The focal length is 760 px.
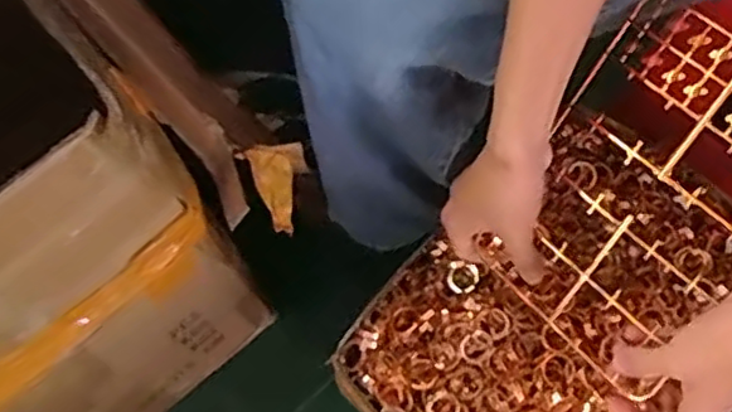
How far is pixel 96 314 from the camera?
623 millimetres

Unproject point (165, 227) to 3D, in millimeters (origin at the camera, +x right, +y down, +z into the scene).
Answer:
(-156, 16, 618)

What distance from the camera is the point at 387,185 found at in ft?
2.319

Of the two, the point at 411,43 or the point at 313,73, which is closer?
the point at 411,43

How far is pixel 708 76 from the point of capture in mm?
464

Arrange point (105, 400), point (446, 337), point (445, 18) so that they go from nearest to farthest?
point (445, 18) → point (446, 337) → point (105, 400)

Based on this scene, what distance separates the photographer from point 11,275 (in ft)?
1.788

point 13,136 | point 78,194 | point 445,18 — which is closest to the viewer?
point 445,18

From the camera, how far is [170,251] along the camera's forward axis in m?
0.636

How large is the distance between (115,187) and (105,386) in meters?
0.238

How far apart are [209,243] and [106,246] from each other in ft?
0.347

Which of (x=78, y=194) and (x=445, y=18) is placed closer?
(x=445, y=18)

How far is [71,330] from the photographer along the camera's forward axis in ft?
2.017

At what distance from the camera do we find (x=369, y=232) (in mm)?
800

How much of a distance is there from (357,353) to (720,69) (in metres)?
0.370

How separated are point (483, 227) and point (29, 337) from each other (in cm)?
34.4

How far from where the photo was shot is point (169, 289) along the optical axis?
67.2cm

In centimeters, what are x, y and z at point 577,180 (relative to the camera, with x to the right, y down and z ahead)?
(19.7, -2.3, 68.6)

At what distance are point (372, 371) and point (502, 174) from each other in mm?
239

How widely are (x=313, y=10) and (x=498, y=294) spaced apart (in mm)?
278

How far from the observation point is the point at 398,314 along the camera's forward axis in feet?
2.148

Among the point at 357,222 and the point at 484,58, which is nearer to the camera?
the point at 484,58

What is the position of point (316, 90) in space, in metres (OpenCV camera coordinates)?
(-0.037, -0.089, 0.587)
